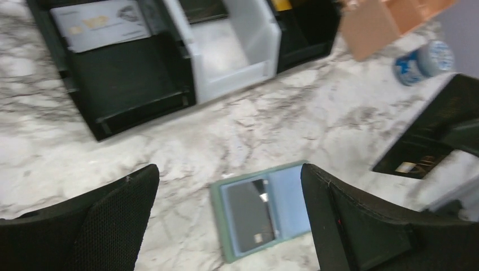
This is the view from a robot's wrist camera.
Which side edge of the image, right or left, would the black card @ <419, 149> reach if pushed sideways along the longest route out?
left
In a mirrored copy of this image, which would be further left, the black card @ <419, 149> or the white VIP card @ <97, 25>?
the black card
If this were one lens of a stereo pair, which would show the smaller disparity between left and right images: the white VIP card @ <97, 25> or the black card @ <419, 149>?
the white VIP card
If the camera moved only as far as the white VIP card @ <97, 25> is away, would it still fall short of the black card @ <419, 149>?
no
